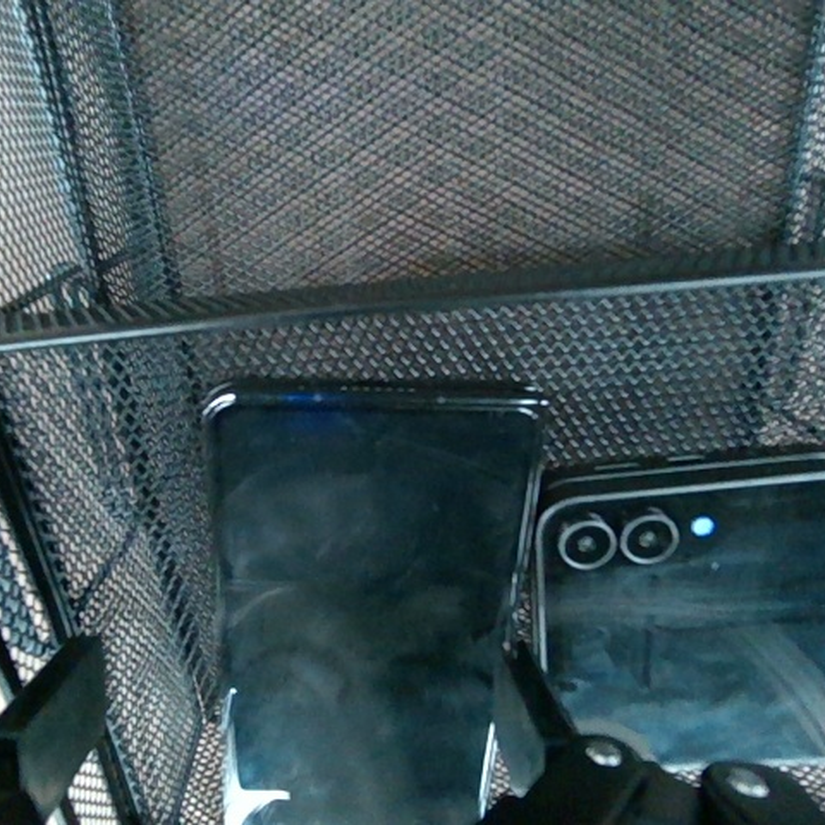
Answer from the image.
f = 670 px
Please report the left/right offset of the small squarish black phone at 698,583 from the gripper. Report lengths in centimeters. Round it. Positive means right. +9
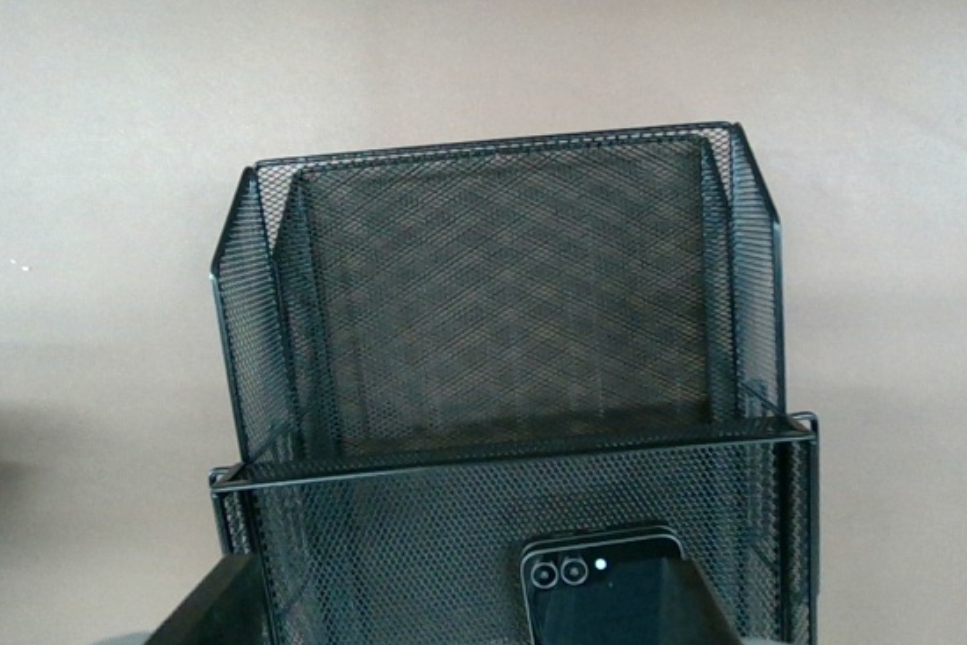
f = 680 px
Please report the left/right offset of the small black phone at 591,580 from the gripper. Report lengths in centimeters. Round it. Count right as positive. +5
